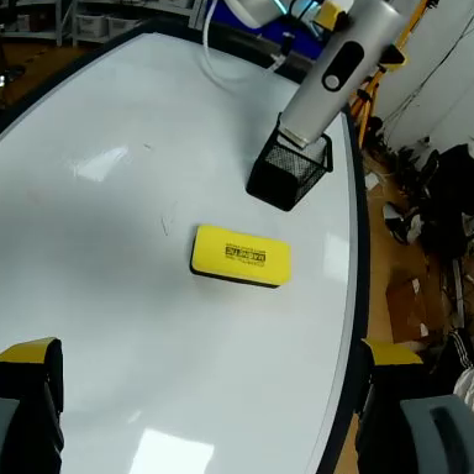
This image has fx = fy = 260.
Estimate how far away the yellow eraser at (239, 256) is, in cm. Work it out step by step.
Actual size ≈ 10.8 cm
Edge pixels: (194, 247), (290, 267)
Size in the image = √((290 − 194)² + (267 − 247)²) = 98 px
Depth = focal length × actual size ÷ size in the image = 260 × 10.8 ÷ 98 = 28.7 cm
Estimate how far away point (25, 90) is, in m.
1.376
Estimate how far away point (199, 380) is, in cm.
22.4
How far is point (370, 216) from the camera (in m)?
1.583
